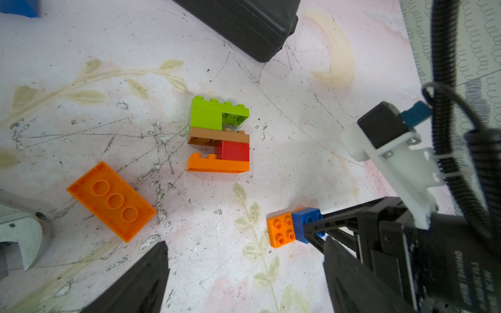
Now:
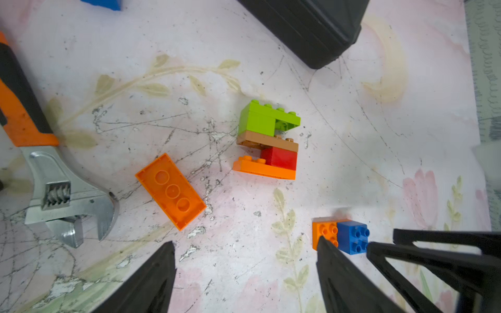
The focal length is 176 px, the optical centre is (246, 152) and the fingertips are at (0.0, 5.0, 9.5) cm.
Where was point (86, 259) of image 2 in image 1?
[14, 294]
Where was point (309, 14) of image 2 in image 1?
[243, 8]
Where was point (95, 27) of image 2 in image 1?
[8, 36]
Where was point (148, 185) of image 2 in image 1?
[85, 198]
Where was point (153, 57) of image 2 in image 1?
[83, 63]
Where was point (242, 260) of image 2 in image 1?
[206, 263]
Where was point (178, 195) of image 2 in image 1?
[122, 204]
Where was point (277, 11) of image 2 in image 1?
[213, 7]
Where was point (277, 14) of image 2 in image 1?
[214, 11]
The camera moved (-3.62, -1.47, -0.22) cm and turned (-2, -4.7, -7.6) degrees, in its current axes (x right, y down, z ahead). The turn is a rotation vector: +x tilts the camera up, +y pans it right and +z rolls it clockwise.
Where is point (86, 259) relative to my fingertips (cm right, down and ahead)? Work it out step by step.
Same point in image 1: (14, 294)
Lens distortion: small
Without the rotation = (14, 294) rotated by (2, 4.7, 7.6) degrees = (40, 244)
Disparity in x = 40 - 86 = -46 px
Pixels from centre = 40 - 246 = -206 px
Depth = (focal length * move right - pixels from centre * move ahead) / disparity = (176 * (-3.62) - (-206) * (-0.22)) / (-46) = (-637.12 - 45.32) / (-46) = -682.44 / (-46) = 14.8 cm
Right of the camera: about -13.5 cm
Down from the camera: about 8.5 cm
From the fingertips = (right, down, depth) - fingertips = (-13.5, 8.5, 14.8) - (0.0, 5.0, 9.5) = (-13.5, 3.5, 5.3) cm
Between the fingers? no
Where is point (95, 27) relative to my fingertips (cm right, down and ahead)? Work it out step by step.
Same point in image 1: (8, 36)
Lens distortion: small
Without the rotation = (8, 36) rotated by (2, 4.7, 7.6) degrees = (55, 11)
Disparity in x = 55 - 95 = -40 px
Pixels from centre = 55 - 246 = -191 px
Depth = (focal length * move right - pixels from centre * move ahead) / disparity = (176 * (-3.62) - (-191) * (-0.22)) / (-40) = (-637.12 - 42.02) / (-40) = -679.14 / (-40) = 17.0 cm
Right of the camera: about -14.7 cm
Down from the camera: about -11.3 cm
From the fingertips = (right, down, depth) - fingertips = (-14.7, -11.3, 17.0) - (0.0, 5.0, 9.5) = (-14.7, -16.3, 7.5) cm
Between the fingers? no
